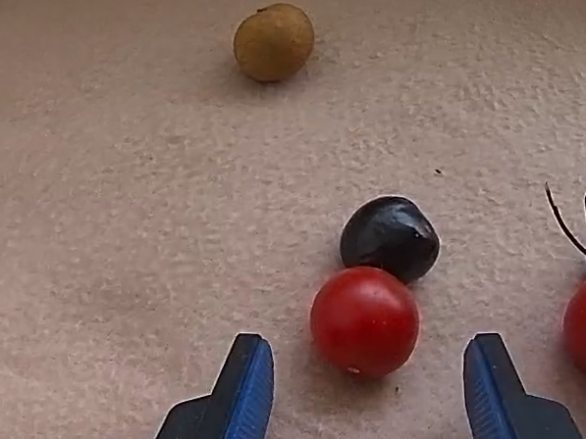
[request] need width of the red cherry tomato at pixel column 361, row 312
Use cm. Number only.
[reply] 2.5
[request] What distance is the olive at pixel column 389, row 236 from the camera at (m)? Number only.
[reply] 0.149
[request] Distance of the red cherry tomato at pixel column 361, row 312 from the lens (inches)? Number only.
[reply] 5.1
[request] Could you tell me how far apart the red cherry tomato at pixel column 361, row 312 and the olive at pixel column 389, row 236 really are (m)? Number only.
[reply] 0.025
